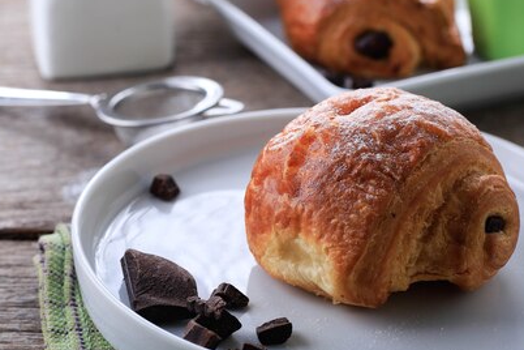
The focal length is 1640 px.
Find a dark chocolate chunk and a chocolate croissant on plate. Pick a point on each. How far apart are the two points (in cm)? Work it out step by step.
Dark chocolate chunk: pixel (157, 286), depth: about 57.6 cm
Chocolate croissant on plate: pixel (379, 200), depth: about 56.6 cm
Difference across the image: about 8.3 cm
Depth difference = 57.6 - 56.6 = 1.0 cm
Total distance = sqrt(difference across the image^2 + depth difference^2) = sqrt(8.3^2 + 1.0^2) = 8.4 cm
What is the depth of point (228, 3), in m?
0.854
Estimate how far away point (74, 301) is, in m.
0.601
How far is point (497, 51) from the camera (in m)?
0.804
